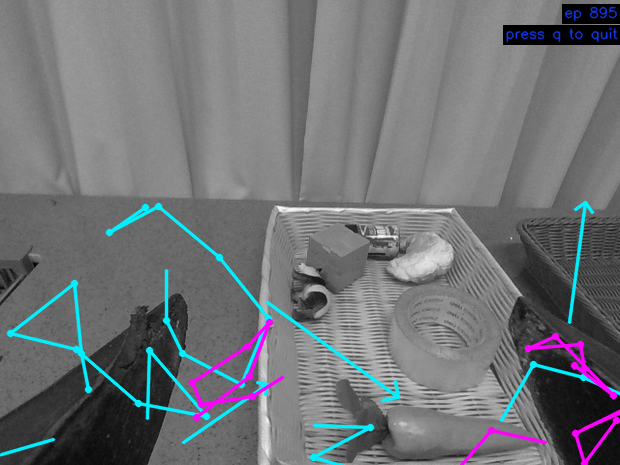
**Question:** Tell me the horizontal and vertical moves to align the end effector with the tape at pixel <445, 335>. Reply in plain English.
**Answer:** Just 15.0cm to the right and 25.9cm down.

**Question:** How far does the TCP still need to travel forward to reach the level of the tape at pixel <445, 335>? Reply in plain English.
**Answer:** It's 25.7cm.

